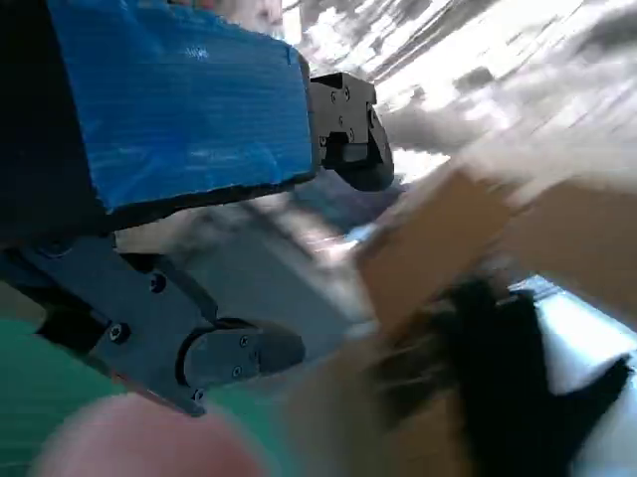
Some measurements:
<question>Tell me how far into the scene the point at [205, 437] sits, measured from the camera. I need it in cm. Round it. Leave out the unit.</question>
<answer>34</answer>
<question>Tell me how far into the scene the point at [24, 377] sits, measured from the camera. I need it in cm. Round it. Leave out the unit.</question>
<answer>35</answer>
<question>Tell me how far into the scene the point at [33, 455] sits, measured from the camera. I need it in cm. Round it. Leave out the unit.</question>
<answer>31</answer>
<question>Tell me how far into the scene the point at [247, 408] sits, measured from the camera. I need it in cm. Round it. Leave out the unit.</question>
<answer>59</answer>
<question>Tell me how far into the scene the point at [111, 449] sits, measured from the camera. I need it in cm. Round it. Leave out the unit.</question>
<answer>30</answer>
